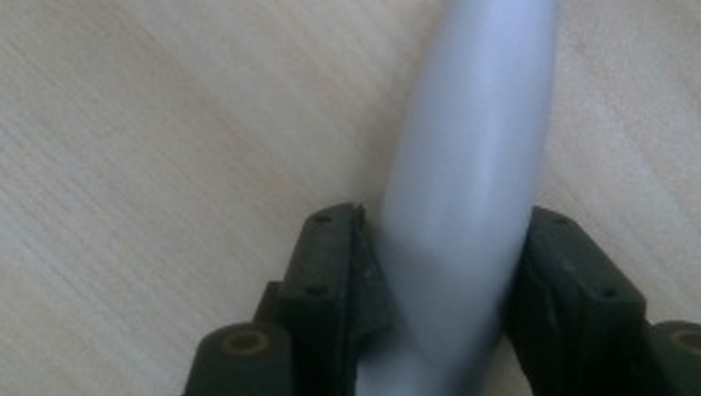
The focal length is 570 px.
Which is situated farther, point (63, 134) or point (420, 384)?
point (63, 134)

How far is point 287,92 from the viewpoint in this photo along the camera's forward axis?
0.360 ft

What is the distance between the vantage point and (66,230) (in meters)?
0.12

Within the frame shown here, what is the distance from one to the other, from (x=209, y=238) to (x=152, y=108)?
0.03m

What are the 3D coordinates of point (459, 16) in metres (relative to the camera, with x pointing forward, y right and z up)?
(0.080, 0.015, 0.025)

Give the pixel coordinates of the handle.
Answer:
[483, 95]

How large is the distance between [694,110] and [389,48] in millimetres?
59

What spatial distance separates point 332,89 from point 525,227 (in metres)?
0.05

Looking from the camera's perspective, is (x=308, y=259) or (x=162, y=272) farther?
(x=162, y=272)

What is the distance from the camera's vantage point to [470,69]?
0.256 feet

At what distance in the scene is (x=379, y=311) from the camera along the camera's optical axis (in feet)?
0.26

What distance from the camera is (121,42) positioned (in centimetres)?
11.1

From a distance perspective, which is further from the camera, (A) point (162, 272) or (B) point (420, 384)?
(A) point (162, 272)

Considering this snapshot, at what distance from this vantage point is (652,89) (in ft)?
0.34

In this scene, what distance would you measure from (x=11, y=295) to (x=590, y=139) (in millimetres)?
121

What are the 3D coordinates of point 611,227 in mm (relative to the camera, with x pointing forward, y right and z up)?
(108, 51, -6)

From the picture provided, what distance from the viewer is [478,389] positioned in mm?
85

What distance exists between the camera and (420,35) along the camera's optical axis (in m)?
0.11
